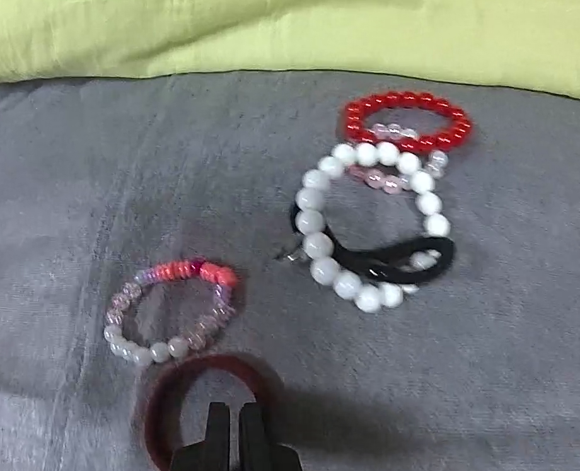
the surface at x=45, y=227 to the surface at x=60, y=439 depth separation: 5.7cm.
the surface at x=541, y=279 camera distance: 13.6cm.
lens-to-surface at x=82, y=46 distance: 19.5cm.
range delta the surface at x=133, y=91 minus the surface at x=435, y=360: 10.2cm.
